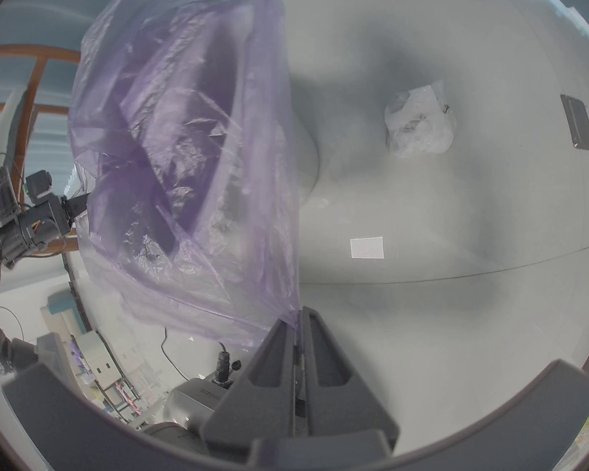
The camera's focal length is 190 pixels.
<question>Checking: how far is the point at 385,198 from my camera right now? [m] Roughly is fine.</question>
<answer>That's 0.27 meters.</answer>
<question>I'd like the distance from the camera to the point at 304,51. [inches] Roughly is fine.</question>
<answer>Its depth is about 10 inches.</answer>
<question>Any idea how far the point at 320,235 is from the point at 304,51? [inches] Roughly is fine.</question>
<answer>They're about 14 inches apart.</answer>
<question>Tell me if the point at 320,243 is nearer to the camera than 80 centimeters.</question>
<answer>Yep</answer>
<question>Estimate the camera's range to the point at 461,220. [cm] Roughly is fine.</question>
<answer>Its depth is about 23 centimeters.</answer>
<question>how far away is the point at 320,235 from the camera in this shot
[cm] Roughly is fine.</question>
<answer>It's about 32 centimeters away.</answer>
